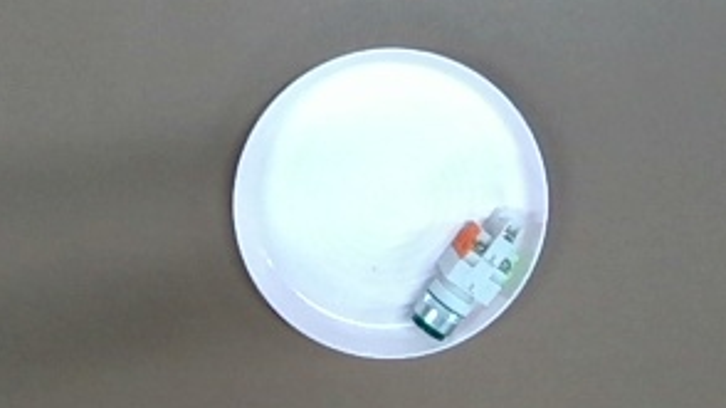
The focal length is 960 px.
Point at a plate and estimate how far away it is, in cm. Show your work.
Pixel: (393, 147)
Edges: (233, 204), (549, 204)
Span in pixels = 549 − 233 = 316 px
True span ≈ 18.7 cm
Distance = focal length × true span / span in pixels = 960 × 18.7 / 316 = 56.8 cm
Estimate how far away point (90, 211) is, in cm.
58.3
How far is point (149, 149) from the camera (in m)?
0.578
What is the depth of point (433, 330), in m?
0.556
